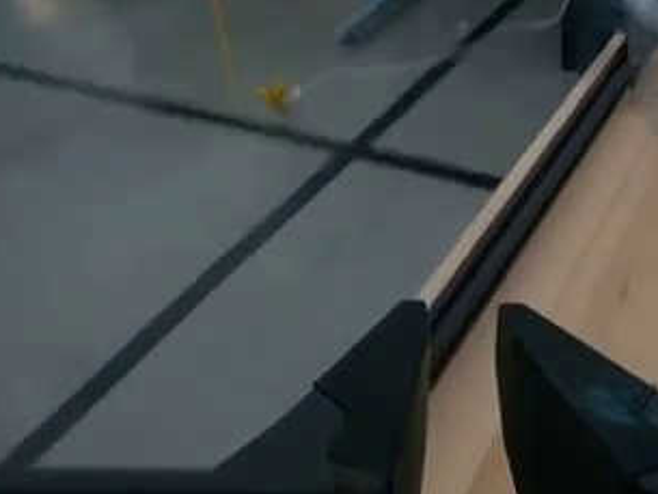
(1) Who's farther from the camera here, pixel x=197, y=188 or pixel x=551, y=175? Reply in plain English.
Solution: pixel x=197, y=188
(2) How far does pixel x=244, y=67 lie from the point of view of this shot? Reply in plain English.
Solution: Close to 2.83 m.
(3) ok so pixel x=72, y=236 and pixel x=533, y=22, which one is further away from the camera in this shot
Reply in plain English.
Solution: pixel x=533, y=22
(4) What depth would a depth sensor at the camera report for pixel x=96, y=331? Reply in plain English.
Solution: Roughly 1.77 m from the viewpoint.
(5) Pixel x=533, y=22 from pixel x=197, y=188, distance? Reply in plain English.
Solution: I'd say 1.50 m.
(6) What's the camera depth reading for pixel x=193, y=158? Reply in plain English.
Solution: Roughly 2.34 m.
